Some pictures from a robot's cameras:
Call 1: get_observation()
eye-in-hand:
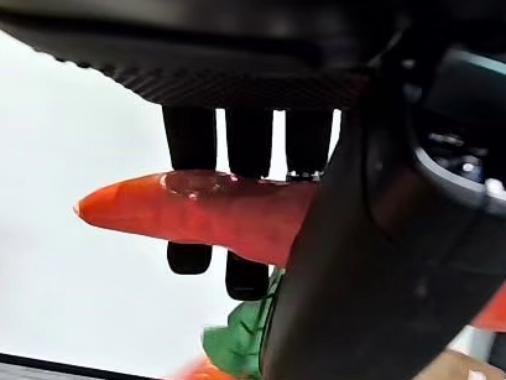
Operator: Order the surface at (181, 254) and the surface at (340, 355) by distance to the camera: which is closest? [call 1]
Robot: the surface at (340, 355)
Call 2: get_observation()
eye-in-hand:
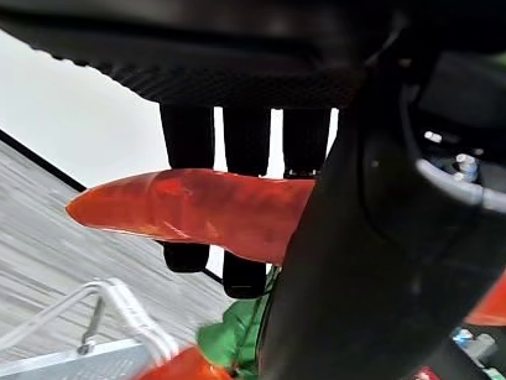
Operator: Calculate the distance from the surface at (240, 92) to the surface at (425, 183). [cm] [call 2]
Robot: roughly 4.4 centimeters
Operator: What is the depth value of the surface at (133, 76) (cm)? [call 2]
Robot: roughly 7.2 centimeters
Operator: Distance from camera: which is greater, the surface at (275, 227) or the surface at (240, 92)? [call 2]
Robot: the surface at (275, 227)
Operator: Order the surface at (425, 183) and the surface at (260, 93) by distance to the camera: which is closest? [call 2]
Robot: the surface at (425, 183)
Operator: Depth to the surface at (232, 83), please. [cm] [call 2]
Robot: roughly 7.4 centimeters
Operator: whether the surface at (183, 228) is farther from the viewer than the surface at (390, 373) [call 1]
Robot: yes
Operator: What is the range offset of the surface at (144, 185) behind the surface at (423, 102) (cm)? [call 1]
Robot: roughly 7.4 centimeters
